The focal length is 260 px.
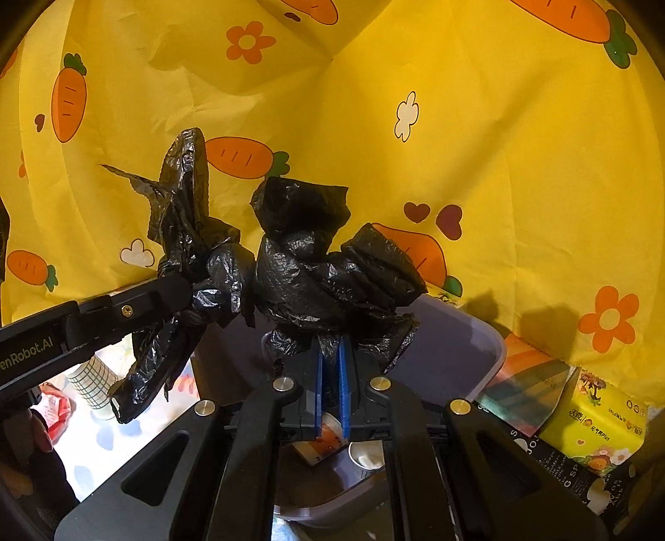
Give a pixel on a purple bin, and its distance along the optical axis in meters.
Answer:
[466, 346], 0.218 meters

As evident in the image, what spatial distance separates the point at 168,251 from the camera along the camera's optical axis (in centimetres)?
11.7

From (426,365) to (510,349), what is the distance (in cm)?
11.4

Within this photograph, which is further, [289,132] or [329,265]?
[289,132]

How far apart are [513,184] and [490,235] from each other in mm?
74

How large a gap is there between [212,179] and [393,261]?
42.3 cm

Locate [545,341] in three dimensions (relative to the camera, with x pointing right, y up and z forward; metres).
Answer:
(0.268, -0.086, 0.227)

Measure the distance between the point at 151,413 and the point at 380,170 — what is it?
43.9 cm

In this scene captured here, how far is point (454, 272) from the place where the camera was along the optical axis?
0.341 meters

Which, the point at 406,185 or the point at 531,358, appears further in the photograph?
the point at 406,185

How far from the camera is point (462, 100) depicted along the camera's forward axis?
0.211 metres

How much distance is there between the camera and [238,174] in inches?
16.71

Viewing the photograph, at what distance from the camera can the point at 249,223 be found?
477mm

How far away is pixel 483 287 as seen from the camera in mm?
304

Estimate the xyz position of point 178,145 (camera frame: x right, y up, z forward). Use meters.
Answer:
(-0.085, 0.071, 0.113)

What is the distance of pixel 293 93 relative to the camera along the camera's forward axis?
375mm

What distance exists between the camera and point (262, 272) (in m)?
0.105

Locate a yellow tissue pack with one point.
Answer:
(599, 433)

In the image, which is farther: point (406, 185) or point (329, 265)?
point (406, 185)
